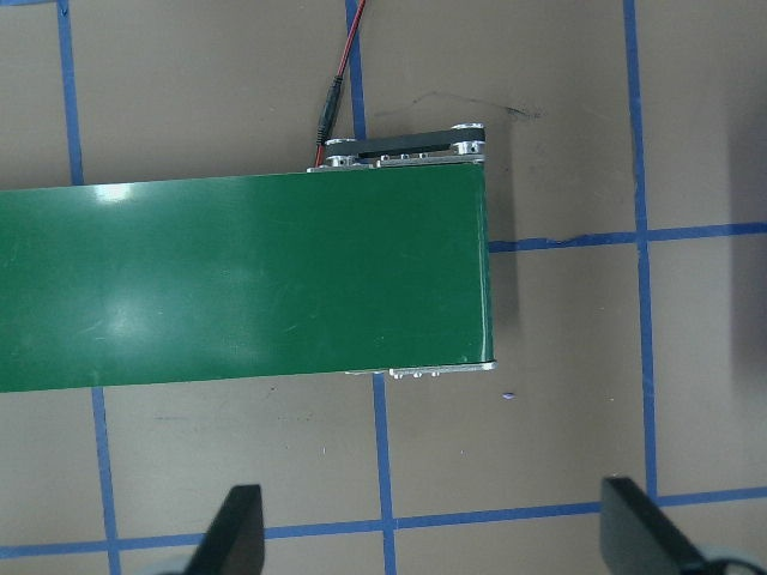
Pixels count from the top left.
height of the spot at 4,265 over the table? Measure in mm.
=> around 67 millimeters
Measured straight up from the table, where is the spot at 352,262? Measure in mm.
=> around 68 millimeters
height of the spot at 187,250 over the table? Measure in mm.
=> around 66 millimeters
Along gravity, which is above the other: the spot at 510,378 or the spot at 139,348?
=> the spot at 139,348
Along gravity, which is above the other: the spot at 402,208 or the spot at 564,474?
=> the spot at 402,208
